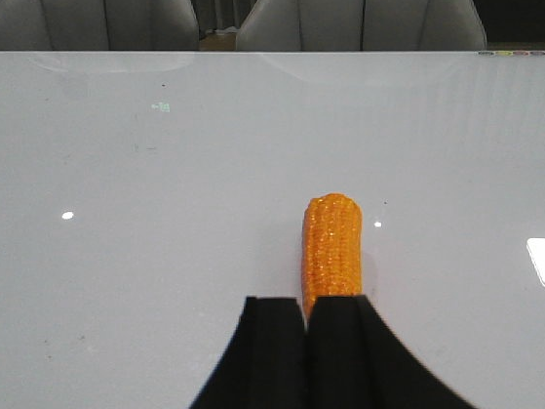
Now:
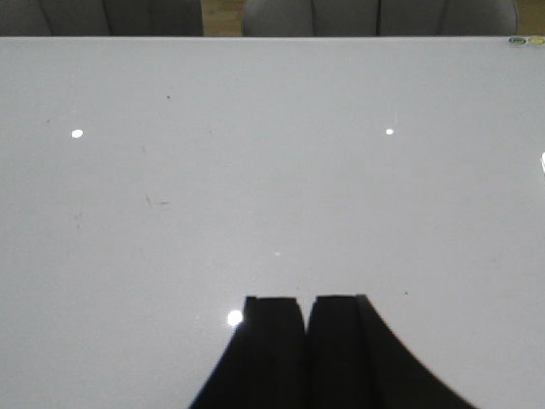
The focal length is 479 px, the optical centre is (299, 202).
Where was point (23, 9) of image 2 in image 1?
[35, 46]
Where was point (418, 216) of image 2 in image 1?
[397, 156]
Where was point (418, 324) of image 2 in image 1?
[398, 224]
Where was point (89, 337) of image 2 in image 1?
[66, 236]
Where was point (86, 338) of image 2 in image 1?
[62, 236]
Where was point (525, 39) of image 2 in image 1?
[493, 52]
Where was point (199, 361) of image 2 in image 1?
[177, 251]
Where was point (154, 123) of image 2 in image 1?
[148, 102]
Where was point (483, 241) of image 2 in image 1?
[459, 171]
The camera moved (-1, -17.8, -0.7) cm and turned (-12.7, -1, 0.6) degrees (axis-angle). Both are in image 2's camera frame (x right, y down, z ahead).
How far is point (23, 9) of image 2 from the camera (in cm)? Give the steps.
In image 1: (35, 46)
Lens distortion: small
With the camera's turn undone = (35, 46) rotated by (12.7, 1, -0.6) degrees = (17, -77)
Parallax in y = -77 - 9 = -86 px
Pixels from centre = -77 - 202 = -279 px
Depth = (focal length × move down - pixels from centre × move ahead) / parallax = (479 × (-17.8) - (-279) × (-0.7)) / (-86) = (-8526.2 - 195.3) / (-86) = -8721.5 / (-86) = 101.4 cm
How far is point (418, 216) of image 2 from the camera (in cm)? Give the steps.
In image 1: (397, 156)
Lens distortion: small
With the camera's turn undone = (397, 156) rotated by (12.7, 1, -0.6) degrees = (410, 43)
Parallax in y = 43 - 216 = -173 px
Pixels from centre = 43 - 202 = -159 px
Depth = (focal length × move down - pixels from centre × move ahead) / parallax = (479 × (-17.8) - (-159) × (-0.7)) / (-173) = (-8526.2 - 111.3) / (-173) = -8637.5 / (-173) = 49.9 cm
